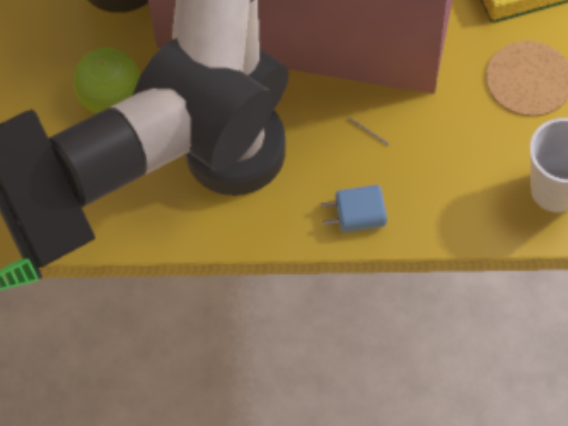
- How far apart are the spot at pixel column 355, row 12 and the spot at pixel column 343, row 48 in real space, point to point in m?
- 0.07 m
- distance camera the coaster seen at column 529, row 79
In m, please.
- 1.58 m
- What distance separates the spot at pixel column 355, row 29 from the camera in m?
- 1.51 m
- how much further back is the spot at pixel column 219, row 408 compared to the spot at pixel column 171, row 24
In m, please.
- 0.66 m
- what is distance of the spot at pixel column 355, row 12 to the camera
In m, please.
- 1.48 m
